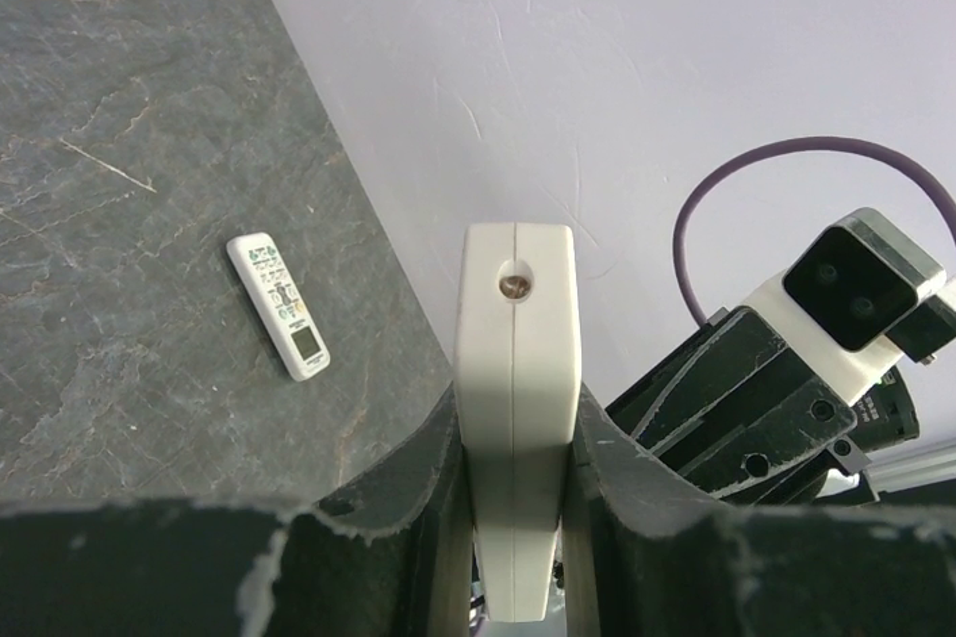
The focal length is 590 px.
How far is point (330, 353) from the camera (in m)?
0.58
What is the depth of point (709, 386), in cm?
21.8
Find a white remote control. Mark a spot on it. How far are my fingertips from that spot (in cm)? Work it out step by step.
Where the fingertips would meet: at (518, 387), depth ≈ 14.9 cm
White remote control: at (256, 257), depth ≈ 49.0 cm
Ahead = object depth − fingertip depth = 49.0 − 14.9 = 34.1 cm
Right of the fingertips ≈ -22.5 cm
Down from the fingertips ≈ -6.6 cm
Total distance = √(ahead² + right² + down²) = √(34.1² + (-22.5)² + (-6.6)²) = 41.4 cm
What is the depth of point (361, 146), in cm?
79.1
